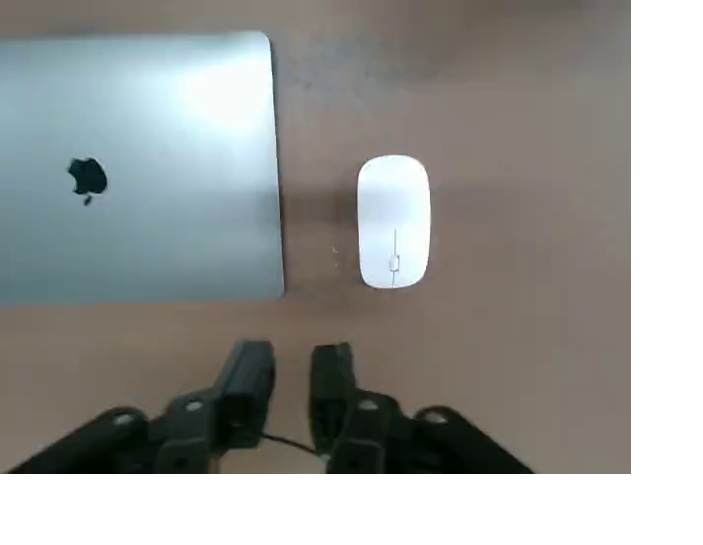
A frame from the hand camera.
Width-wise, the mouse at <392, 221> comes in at 0.060 m.
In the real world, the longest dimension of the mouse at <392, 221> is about 0.111 m.
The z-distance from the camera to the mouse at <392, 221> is 0.313 m.
